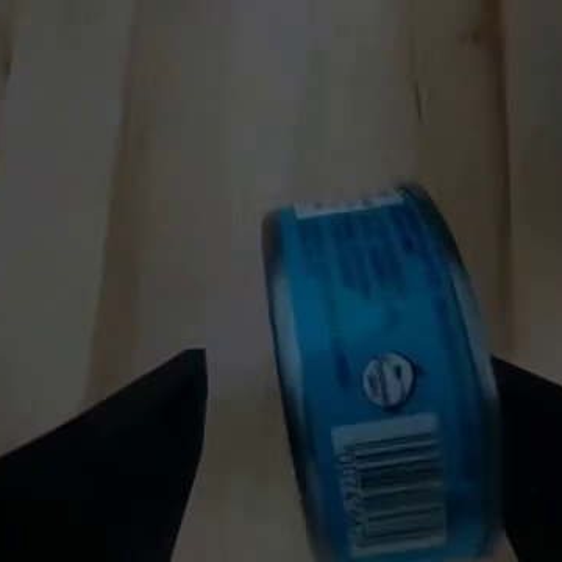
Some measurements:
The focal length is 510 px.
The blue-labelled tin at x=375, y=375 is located 1.3 in from the end effector's fingertips.
